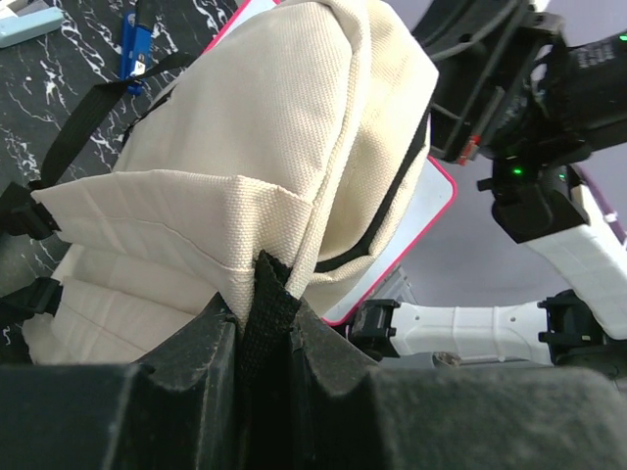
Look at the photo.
The real-world distance between the surface at column 257, row 247 and the surface at column 616, row 270 is approximately 16.4 inches.
Between the surface at column 73, row 68 and the surface at column 379, row 80, the distance is 22.4 inches.
Relative to the camera, the surface at column 73, row 68 sits at a depth of 21.9 inches.
The surface at column 232, row 131 and the surface at column 307, row 135 sit about 1.3 inches from each other.
